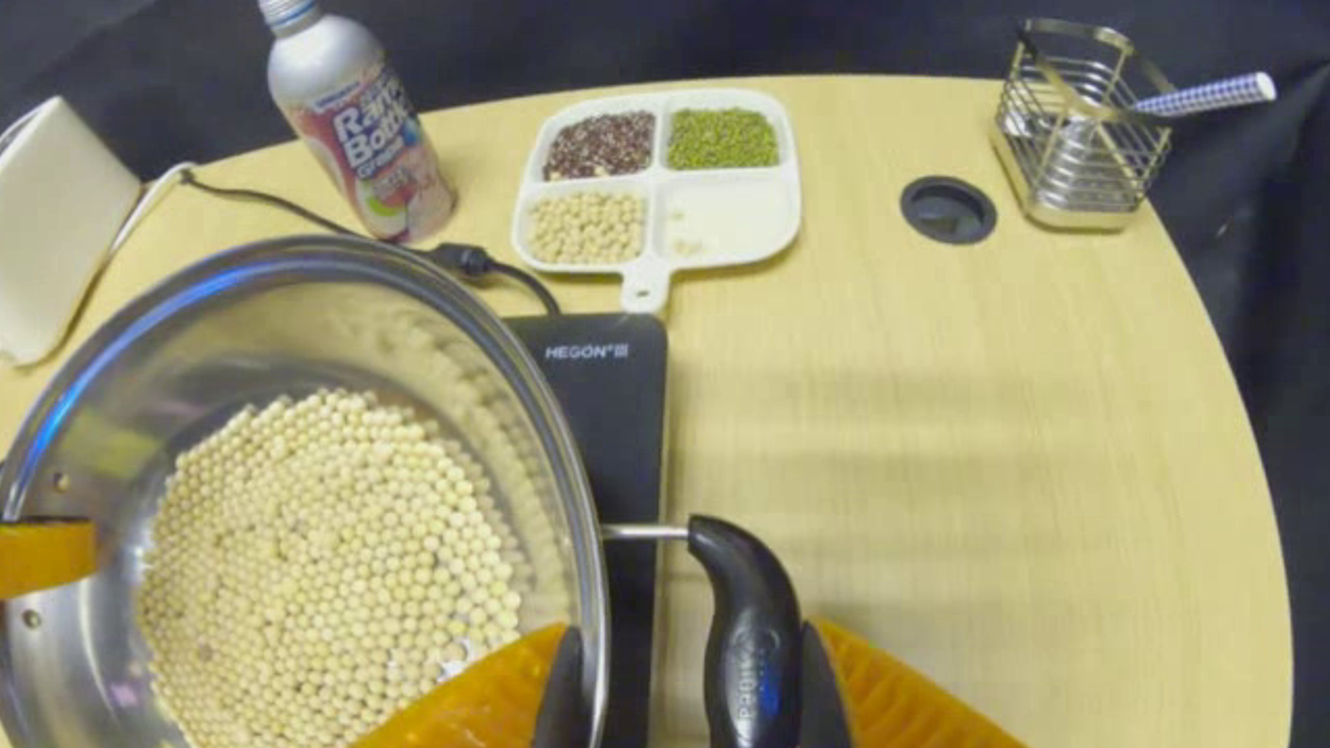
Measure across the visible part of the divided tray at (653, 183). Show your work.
Physical span ≈ 16.1 cm
Edges: (513, 215), (800, 186)
Span in pixels = √((800 − 513)² + (215 − 186)²) = 288 px
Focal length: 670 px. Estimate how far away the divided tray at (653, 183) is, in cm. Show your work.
Depth = focal length × physical span ÷ span in pixels = 670 × 16.1 ÷ 288 = 37.5 cm
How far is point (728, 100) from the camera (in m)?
0.394
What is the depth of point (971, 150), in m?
0.357
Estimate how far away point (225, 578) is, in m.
0.213
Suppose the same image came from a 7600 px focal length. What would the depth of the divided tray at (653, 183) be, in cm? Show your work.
Depth = focal length × physical span ÷ span in pixels = 7600 × 16.1 ÷ 288 = 424.9 cm
